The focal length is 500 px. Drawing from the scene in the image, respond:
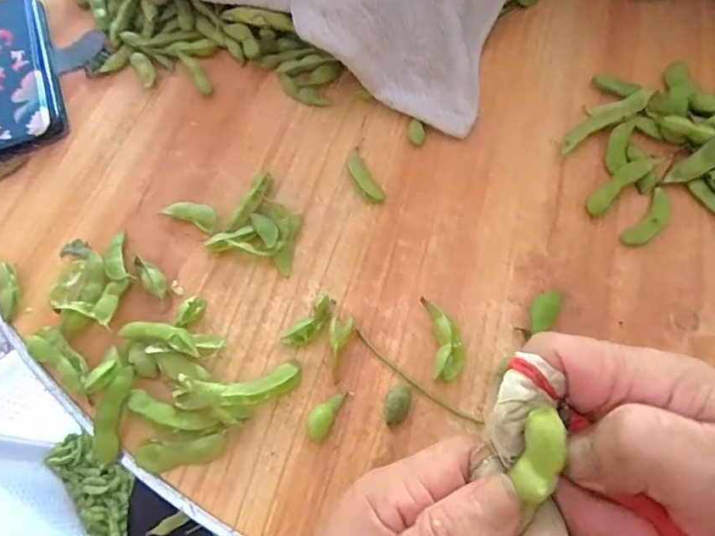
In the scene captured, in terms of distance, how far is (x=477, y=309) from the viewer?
0.916ft

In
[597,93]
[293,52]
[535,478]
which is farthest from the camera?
[293,52]

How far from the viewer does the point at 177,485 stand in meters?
0.255

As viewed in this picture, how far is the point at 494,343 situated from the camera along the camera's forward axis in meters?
0.270

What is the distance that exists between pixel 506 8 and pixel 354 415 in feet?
1.048

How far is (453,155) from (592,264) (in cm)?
11.0

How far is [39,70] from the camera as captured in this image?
1.233ft

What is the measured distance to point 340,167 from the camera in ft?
1.083

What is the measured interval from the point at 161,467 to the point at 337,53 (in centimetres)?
25.5

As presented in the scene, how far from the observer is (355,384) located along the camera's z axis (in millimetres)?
268

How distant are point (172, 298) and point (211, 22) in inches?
8.77

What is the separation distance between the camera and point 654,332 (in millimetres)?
263

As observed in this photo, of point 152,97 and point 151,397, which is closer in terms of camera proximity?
point 151,397

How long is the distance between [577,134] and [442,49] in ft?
0.355

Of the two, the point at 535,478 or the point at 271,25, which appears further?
the point at 271,25

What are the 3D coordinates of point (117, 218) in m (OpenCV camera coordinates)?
(-0.155, -0.032, 0.328)

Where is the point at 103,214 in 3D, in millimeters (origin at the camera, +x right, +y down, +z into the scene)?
(-165, -35, 332)

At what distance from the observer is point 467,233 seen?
30.0cm

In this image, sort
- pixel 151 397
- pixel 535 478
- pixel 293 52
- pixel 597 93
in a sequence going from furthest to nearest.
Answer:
pixel 293 52 → pixel 597 93 → pixel 151 397 → pixel 535 478

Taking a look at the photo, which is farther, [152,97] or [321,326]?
[152,97]

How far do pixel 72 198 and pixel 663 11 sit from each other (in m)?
0.440

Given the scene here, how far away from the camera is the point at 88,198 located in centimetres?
33.9

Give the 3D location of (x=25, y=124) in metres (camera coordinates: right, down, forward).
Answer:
(-0.230, -0.100, 0.355)
